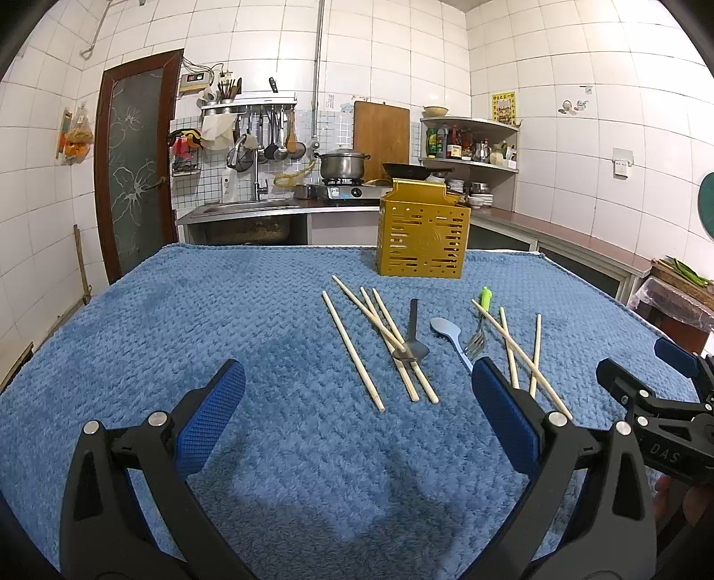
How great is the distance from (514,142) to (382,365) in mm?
2054

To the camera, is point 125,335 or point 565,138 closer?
point 125,335

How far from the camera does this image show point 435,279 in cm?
47.1

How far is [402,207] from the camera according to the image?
427 millimetres

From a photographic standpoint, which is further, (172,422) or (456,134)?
(456,134)

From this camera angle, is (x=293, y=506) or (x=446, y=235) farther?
(x=446, y=235)

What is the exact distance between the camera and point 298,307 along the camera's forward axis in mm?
353

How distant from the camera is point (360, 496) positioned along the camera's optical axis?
0.132 meters

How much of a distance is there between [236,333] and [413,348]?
195mm

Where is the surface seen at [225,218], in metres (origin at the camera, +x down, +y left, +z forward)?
(-0.287, 0.571, 1.081)

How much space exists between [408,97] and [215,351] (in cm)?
212.1

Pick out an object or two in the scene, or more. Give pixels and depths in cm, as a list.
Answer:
- holder (422, 234): 44.7 cm

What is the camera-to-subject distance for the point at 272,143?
4.700 feet

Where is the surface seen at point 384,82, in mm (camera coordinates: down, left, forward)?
(-1457, -205, 1592)

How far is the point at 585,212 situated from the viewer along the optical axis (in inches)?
46.71

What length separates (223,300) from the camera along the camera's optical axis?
36.0 centimetres

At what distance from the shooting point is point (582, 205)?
120.3 centimetres

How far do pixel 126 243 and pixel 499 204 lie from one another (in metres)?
2.742
